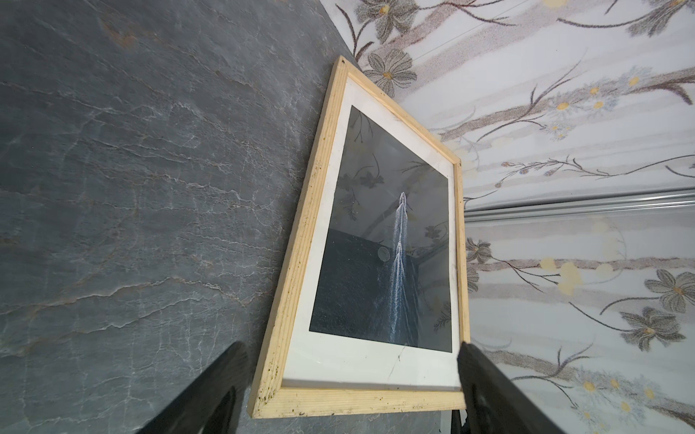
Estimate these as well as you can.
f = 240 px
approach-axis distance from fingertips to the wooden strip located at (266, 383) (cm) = 6
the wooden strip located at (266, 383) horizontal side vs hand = left
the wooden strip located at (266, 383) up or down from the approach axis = down
